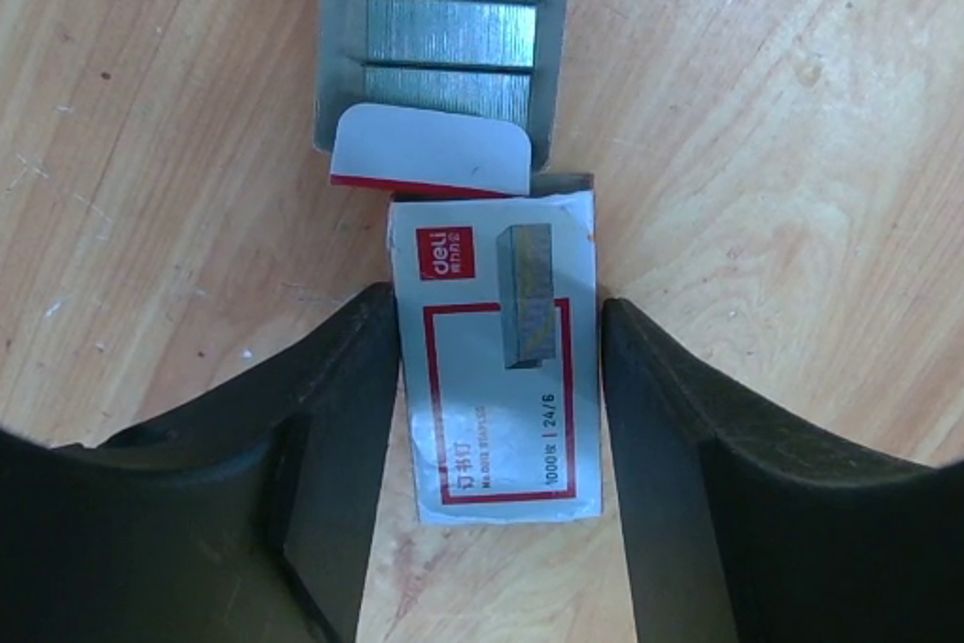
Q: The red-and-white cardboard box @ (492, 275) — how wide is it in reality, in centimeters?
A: about 3.6 centimeters
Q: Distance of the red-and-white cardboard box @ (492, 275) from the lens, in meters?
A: about 0.133 meters
